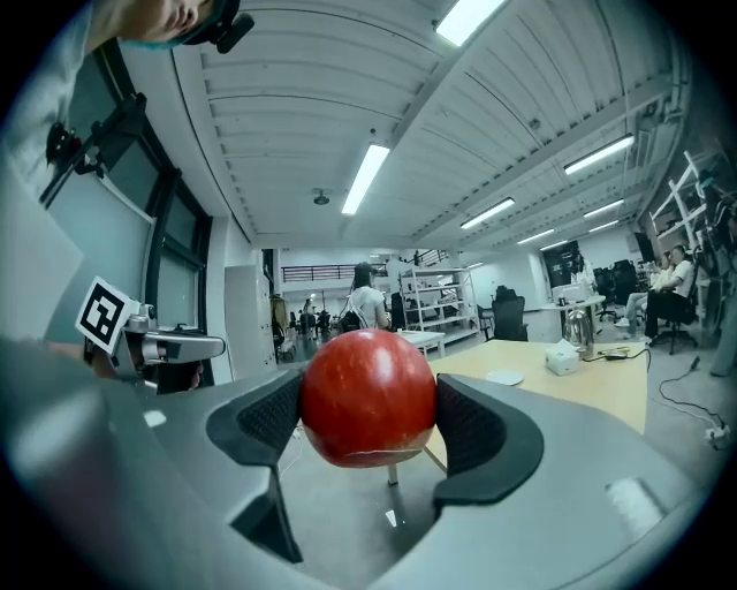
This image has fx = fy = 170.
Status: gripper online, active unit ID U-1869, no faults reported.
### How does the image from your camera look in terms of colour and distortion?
It has a cool greenish-blue tint and strong fisheye distortion, with dark corners.

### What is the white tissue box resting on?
The tissue box is on the light yellow table.

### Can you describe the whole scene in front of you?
I'm holding a round red fruit, which looks like an apple, between two dark gripper fingers. Behind it is an indoor workspace with a light-coloured table, office chairs, white shelving and several people. Long bright lights hang from a pale ceiling, and there are dark-framed windows on the left.

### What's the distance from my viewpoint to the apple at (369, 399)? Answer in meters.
Roughly 0.06 meters.

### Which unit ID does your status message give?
U-1869

